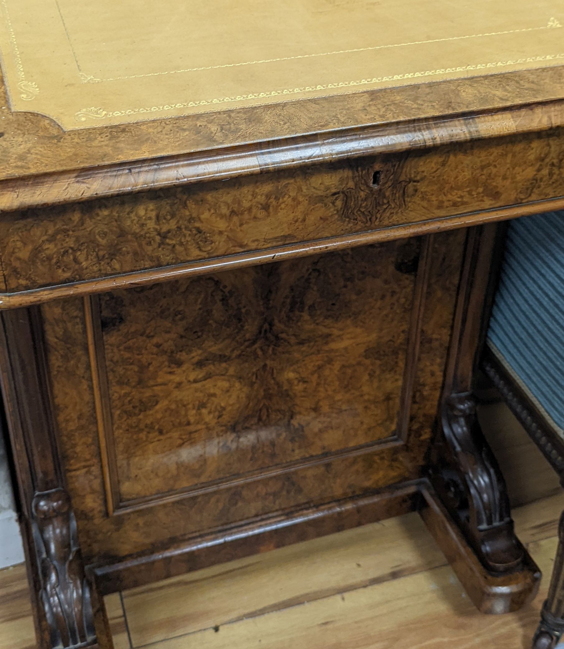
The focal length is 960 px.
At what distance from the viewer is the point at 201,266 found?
965 mm

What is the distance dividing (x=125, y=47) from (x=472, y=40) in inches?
14.8

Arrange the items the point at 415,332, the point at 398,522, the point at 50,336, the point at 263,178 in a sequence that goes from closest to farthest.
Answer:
the point at 263,178 → the point at 50,336 → the point at 415,332 → the point at 398,522

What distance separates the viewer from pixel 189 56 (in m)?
0.99

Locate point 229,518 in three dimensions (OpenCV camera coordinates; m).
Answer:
(-0.09, 0.33, 1.68)

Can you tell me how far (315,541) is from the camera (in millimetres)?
1802

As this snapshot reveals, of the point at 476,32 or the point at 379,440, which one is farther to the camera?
the point at 379,440

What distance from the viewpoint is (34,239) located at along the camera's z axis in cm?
88

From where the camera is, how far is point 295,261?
1392 millimetres

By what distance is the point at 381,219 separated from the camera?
3.26ft

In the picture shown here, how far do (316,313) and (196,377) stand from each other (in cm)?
21

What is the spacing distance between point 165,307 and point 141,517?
1.35ft

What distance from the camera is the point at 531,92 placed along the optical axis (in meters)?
0.96

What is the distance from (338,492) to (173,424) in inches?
15.1

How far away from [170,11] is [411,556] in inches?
43.6

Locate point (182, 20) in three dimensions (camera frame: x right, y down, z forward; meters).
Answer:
(-0.11, -0.33, 1.04)

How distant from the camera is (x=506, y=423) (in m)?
1.99

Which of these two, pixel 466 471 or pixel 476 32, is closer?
pixel 476 32

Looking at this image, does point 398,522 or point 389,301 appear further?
point 398,522

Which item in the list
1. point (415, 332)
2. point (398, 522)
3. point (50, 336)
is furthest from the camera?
point (398, 522)

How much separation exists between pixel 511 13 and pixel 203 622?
1114mm

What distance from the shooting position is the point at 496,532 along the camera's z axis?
1643mm

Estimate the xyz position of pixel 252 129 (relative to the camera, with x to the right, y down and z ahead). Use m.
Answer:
(-0.03, -0.18, 0.89)
